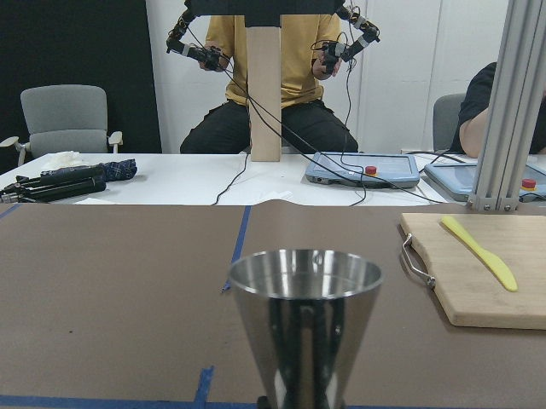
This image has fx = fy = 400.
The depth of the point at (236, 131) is 147.6 cm.
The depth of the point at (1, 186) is 102.4 cm.
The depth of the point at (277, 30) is 112.1 cm.
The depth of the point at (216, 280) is 46.8 cm.
